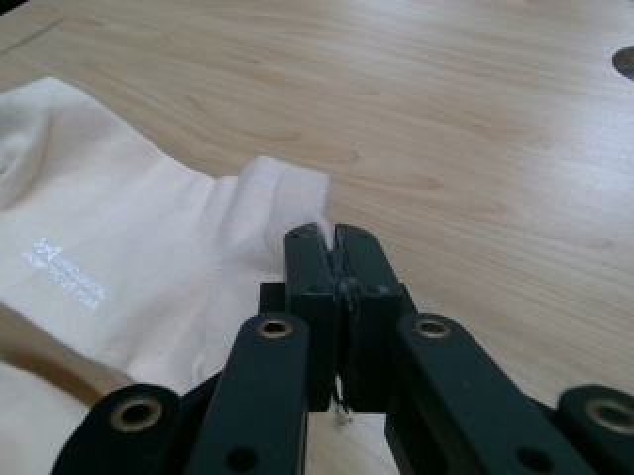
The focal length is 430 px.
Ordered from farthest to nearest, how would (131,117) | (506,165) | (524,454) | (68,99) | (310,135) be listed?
(131,117) → (310,135) → (506,165) → (68,99) → (524,454)

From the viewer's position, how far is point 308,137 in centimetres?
27.1

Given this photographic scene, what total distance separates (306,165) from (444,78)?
122 mm

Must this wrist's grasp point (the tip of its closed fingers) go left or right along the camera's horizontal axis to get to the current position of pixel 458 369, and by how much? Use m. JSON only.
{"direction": "right", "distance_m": 0.018}

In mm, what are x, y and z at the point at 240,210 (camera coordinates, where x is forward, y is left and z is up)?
(141, 25, 9)

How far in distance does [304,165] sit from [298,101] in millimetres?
63

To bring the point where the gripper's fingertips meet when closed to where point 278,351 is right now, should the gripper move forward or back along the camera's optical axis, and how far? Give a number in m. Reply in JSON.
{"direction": "back", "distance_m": 0.047}

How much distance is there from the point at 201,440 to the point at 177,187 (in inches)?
5.19

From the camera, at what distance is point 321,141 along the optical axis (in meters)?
0.268

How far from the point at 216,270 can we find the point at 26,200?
0.088 metres

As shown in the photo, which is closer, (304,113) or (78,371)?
(78,371)

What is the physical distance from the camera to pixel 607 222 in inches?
8.61

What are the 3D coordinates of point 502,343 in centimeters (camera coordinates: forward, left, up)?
(18.4, -7.7, -4.4)

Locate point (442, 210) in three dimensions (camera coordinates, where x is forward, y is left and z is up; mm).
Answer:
(229, -65, 14)

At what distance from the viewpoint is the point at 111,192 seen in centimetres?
16.4

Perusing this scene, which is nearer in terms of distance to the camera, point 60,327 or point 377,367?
point 377,367

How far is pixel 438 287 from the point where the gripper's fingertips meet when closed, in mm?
106

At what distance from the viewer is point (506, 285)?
201mm

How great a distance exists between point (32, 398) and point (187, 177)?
11.0 centimetres

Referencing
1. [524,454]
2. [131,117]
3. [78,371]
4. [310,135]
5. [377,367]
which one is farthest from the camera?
[131,117]

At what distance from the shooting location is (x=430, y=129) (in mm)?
268

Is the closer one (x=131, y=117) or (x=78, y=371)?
(x=78, y=371)

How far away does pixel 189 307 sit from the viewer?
0.427 feet

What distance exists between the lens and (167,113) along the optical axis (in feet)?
0.973

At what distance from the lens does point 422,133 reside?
266mm

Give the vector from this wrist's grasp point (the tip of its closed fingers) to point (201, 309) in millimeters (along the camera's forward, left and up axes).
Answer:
(17, 38, -16)

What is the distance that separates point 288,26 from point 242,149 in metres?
0.152
